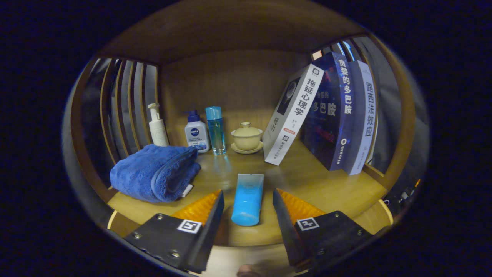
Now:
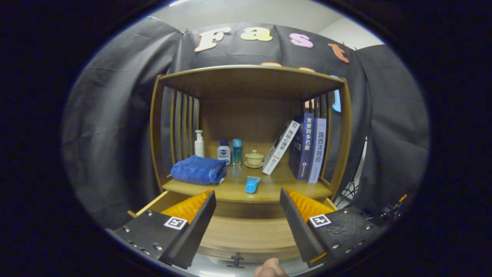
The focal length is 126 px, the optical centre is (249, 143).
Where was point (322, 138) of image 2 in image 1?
[372, 93]
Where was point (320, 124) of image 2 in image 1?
[364, 70]
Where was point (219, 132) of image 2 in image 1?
[189, 103]
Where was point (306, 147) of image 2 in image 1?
[347, 109]
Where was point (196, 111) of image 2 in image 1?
[151, 81]
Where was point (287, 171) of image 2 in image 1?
[308, 156]
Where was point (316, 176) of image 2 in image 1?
[362, 162]
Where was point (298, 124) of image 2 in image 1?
[321, 71]
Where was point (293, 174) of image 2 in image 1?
[319, 162]
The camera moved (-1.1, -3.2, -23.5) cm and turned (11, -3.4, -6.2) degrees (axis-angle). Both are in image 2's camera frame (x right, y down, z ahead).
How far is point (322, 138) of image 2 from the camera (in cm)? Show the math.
In image 1: (372, 93)
Lens distortion: too large to triangulate
Estimated depth ≈ 35.1 cm
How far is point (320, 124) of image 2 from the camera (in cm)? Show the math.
In image 1: (364, 70)
Lens distortion: too large to triangulate
Estimated depth ≈ 34.9 cm
